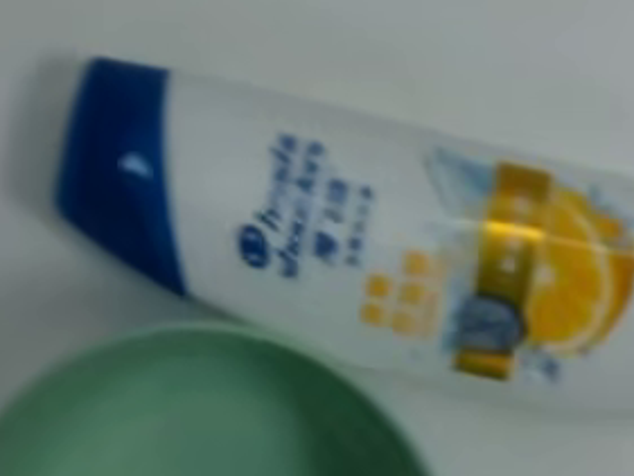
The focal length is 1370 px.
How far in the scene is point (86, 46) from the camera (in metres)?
0.346

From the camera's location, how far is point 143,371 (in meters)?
0.325

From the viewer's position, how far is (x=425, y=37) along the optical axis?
0.347 meters

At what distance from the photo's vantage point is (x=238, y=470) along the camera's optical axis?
1.073ft

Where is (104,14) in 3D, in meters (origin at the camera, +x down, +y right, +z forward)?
(-0.057, -0.054, 0.345)

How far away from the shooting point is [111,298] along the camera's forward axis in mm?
341

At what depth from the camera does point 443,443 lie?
33.7cm

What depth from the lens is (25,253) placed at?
0.341 metres

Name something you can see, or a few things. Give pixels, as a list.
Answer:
- white blue-capped shampoo bottle (411, 242)

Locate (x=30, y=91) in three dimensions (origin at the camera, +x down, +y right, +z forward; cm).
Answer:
(-3.7, -7.2, 34.4)

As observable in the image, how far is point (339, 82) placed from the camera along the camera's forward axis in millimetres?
344
